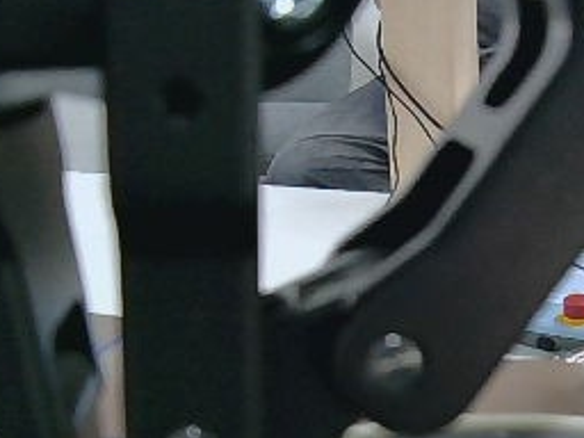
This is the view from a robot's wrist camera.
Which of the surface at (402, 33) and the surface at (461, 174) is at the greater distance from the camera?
The surface at (402, 33).
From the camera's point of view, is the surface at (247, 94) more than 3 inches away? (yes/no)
yes
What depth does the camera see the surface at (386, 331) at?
The depth is 4.3 inches.
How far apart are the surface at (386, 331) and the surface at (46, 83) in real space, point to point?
1.6 inches or so.
